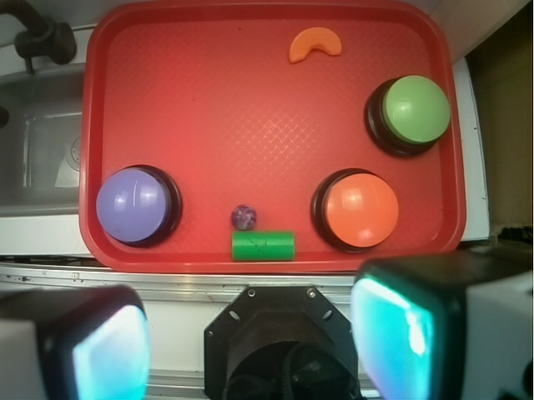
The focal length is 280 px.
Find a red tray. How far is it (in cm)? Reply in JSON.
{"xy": [250, 100], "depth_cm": 30.0}
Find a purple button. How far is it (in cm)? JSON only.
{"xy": [133, 205], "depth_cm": 25.4}
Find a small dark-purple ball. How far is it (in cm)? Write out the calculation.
Location: (243, 217)
Endpoints: (231, 217), (256, 217)
Span in pixels = 256 - 231 = 25 px
Actual span ≈ 2.5 cm
Distance = focal length · actual span / span in pixels = 280 · 2.5 / 25 = 28.0 cm
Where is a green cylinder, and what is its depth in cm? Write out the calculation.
Location: (262, 245)
Endpoints: (232, 245), (294, 245)
Span in pixels = 294 - 232 = 62 px
Actual span ≈ 6.0 cm
Distance = focal length · actual span / span in pixels = 280 · 6.0 / 62 = 27.1 cm
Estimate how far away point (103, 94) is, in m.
0.297
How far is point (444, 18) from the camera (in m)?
0.292
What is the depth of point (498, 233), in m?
0.304
